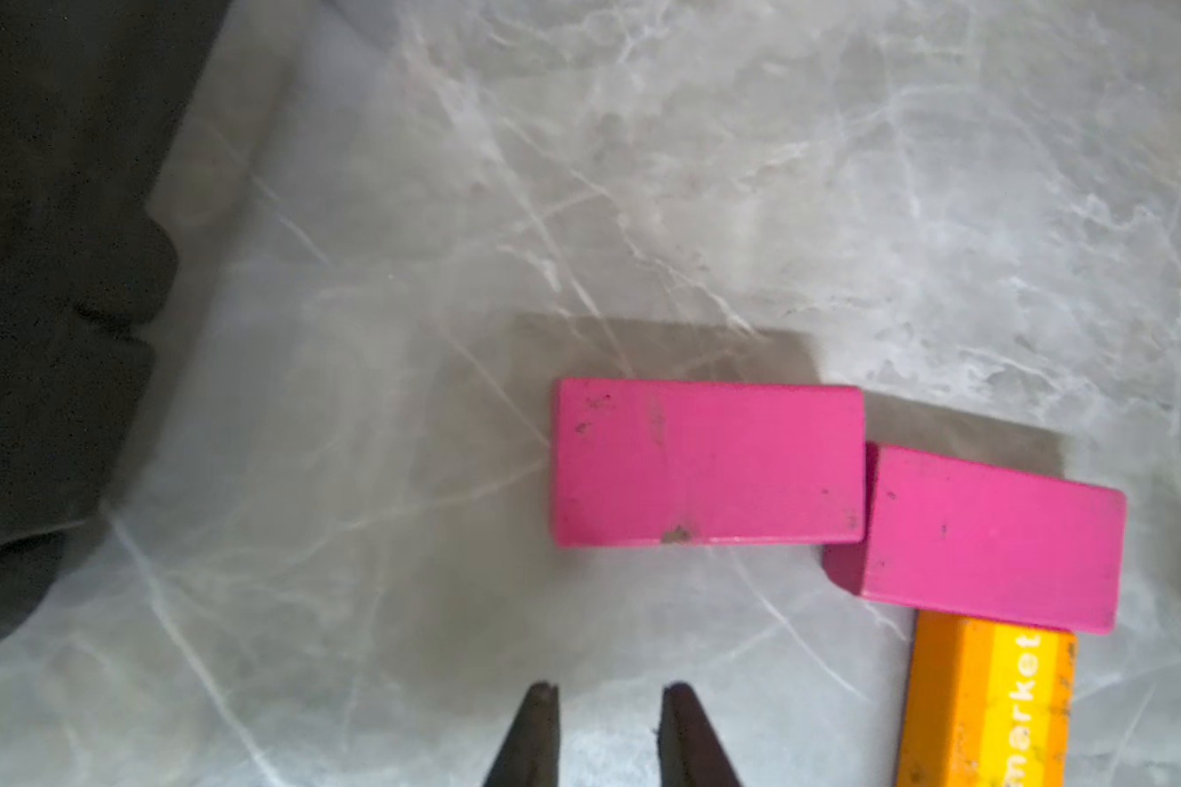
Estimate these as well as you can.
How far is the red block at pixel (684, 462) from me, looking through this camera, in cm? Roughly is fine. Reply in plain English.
The camera is separated from the red block at pixel (684, 462) by 11 cm.
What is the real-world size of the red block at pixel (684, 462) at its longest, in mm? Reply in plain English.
At full length, the red block at pixel (684, 462) measures close to 60 mm.
